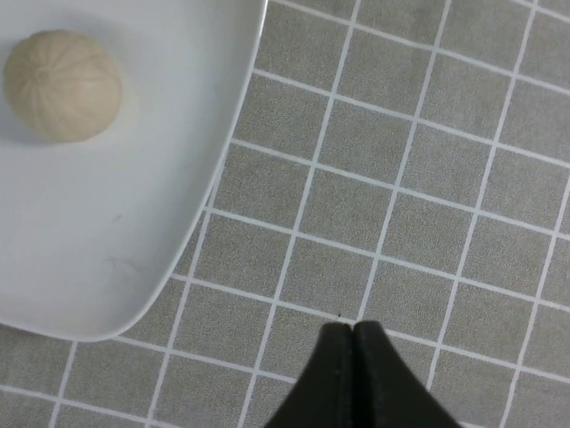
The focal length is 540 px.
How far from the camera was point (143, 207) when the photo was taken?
0.970 feet

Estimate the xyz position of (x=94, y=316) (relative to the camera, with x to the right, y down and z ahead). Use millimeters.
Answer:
(-97, 52, 284)

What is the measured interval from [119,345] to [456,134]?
0.733 feet

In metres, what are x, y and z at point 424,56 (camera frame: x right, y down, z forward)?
(0.080, -0.090, 0.305)

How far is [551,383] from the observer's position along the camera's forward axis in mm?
308

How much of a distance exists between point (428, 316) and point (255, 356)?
4.02 inches

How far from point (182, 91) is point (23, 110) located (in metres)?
0.08

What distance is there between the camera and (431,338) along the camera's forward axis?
307mm

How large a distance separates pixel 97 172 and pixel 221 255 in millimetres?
78

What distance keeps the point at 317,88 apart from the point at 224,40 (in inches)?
2.21

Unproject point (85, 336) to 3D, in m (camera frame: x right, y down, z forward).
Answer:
(-0.098, 0.060, 0.274)

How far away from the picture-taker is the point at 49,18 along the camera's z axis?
29.4 cm

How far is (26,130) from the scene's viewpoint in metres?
0.29

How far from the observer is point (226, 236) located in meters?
0.30

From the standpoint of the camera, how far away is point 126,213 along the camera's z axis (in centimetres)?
29.6

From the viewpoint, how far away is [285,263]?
0.30 meters

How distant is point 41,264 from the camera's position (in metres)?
0.30

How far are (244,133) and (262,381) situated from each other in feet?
0.46
